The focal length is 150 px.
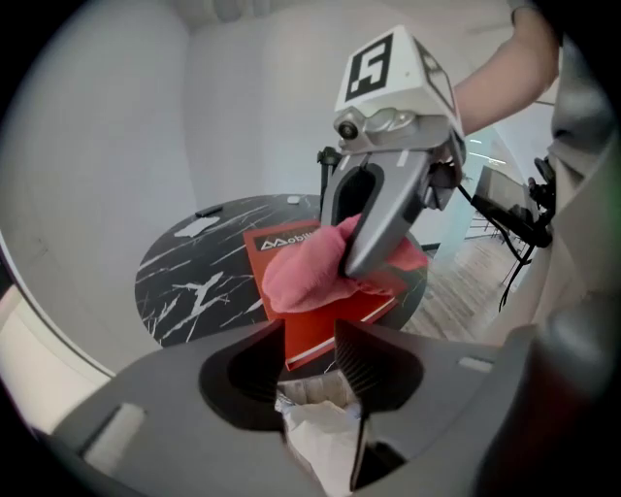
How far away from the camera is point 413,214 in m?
0.103

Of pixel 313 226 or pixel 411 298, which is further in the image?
pixel 313 226

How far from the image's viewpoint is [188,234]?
1.152ft

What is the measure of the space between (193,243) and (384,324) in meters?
0.433

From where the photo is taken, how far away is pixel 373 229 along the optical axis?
4.27 inches

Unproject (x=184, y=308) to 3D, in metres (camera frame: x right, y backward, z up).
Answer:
(-0.183, -0.167, -0.087)

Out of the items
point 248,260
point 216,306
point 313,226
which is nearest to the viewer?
point 216,306

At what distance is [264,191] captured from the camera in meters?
0.954

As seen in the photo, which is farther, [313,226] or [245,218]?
[245,218]

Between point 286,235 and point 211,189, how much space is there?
0.959 m

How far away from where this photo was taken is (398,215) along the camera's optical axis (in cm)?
10.0

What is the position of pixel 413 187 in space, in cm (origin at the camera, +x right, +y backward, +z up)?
(7.9, -9.4, 4.7)

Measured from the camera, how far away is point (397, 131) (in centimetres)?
9.2

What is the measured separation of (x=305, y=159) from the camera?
34.57 inches

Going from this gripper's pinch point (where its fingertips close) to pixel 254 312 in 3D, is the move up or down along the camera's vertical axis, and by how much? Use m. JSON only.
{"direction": "down", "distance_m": 0.029}

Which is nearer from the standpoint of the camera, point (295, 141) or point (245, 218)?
point (245, 218)

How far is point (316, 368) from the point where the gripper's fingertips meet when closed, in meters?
0.068

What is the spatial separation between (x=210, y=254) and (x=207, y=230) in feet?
0.473

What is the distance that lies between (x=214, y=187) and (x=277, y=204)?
65.1 centimetres

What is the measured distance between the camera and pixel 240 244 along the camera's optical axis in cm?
31.4

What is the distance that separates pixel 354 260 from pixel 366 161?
0.095 meters

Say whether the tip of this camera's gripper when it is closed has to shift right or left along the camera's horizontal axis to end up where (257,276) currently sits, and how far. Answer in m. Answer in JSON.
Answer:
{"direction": "left", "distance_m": 0.077}

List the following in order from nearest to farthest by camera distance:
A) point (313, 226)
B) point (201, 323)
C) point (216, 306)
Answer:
point (201, 323)
point (216, 306)
point (313, 226)

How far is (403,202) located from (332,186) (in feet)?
0.242

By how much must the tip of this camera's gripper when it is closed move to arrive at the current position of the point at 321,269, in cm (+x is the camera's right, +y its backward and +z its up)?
(0.0, 0.3, 3.8)

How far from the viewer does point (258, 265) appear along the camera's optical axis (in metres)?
0.203

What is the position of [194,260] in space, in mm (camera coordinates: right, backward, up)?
(-241, -258, -25)
